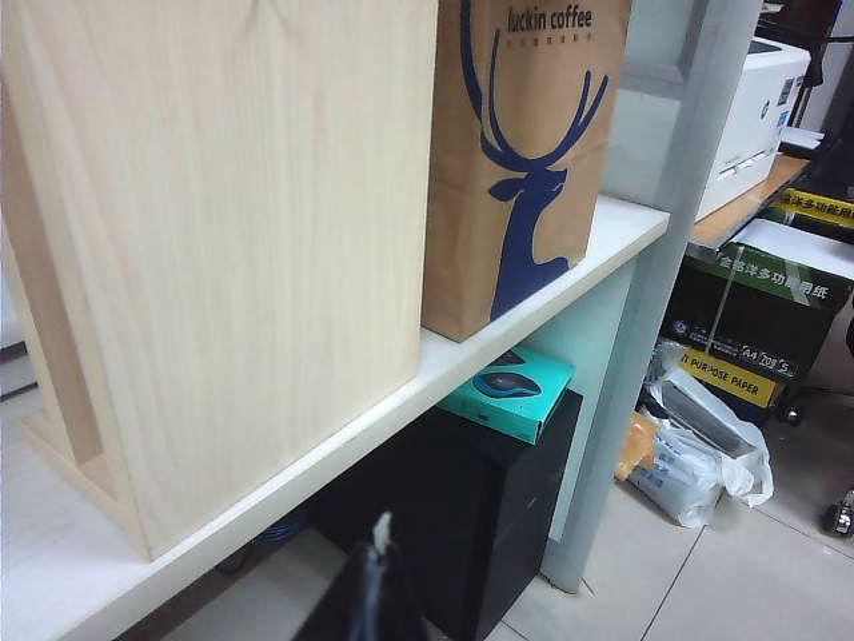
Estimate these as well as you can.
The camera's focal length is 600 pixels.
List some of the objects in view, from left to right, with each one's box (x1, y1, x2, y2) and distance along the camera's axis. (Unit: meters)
1. light wooden box: [3, 0, 436, 557], 0.237 m
2. black cabinet: [310, 391, 580, 641], 0.866 m
3. brown paper bag: [422, 0, 631, 341], 0.406 m
4. teal mouse box: [438, 347, 574, 445], 0.850 m
5. white plastic bag: [628, 421, 722, 527], 1.290 m
6. white printer: [697, 37, 810, 220], 0.868 m

